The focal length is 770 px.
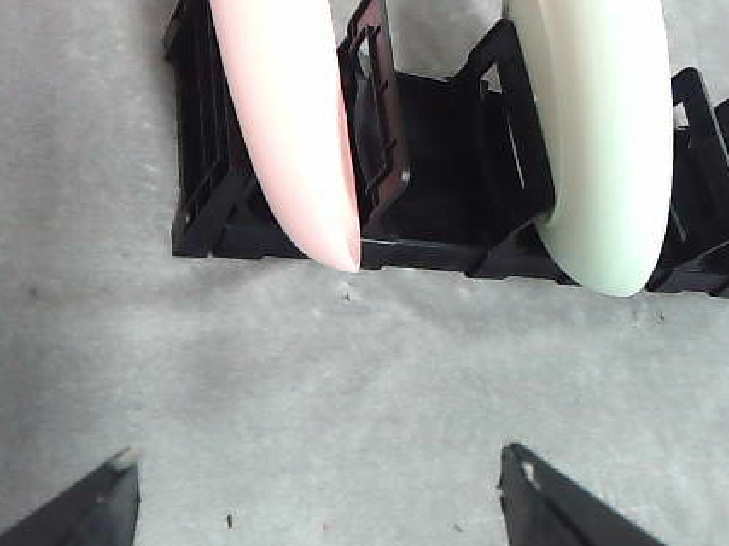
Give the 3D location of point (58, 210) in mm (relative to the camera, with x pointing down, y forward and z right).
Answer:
(-27, 330, -132)

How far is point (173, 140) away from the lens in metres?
0.37

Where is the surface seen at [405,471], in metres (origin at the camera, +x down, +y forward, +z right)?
(0.093, 0.361, 0.019)

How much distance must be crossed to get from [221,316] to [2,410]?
99 millimetres

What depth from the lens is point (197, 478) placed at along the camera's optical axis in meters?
0.32

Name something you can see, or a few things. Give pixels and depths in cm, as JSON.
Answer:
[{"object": "pink plate", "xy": [274, 46], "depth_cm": 24.4}, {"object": "rack", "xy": [448, 166], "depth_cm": 43.1}]

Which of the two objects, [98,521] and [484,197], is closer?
[98,521]

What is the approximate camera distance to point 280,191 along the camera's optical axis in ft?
0.87

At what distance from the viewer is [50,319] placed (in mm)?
311

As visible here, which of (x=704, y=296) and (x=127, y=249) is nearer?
(x=127, y=249)

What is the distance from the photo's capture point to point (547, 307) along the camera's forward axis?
443 mm

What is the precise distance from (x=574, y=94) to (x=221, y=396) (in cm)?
19.1

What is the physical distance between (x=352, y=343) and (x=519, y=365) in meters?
0.10

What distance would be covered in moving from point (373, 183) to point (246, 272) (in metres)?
0.07

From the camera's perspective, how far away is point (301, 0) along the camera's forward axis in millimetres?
246

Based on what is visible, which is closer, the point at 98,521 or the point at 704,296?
the point at 98,521

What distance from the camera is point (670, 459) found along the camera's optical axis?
441 mm

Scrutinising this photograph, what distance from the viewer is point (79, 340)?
313mm
